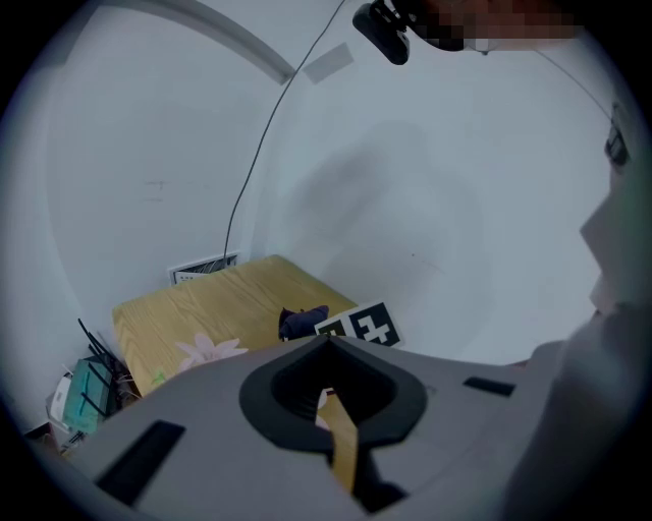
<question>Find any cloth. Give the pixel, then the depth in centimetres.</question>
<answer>column 303, row 323, 27.6 centimeters</answer>
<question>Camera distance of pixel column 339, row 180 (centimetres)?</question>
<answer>~51.0 centimeters</answer>
